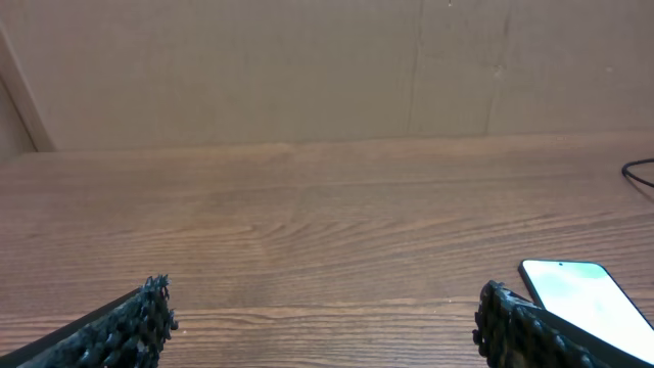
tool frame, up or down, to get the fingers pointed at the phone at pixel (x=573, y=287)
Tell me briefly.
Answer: It's down.
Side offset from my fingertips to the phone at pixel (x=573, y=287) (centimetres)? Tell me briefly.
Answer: Approximately 22cm right.
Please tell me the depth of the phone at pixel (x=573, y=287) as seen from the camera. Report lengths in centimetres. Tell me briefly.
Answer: About 29cm.
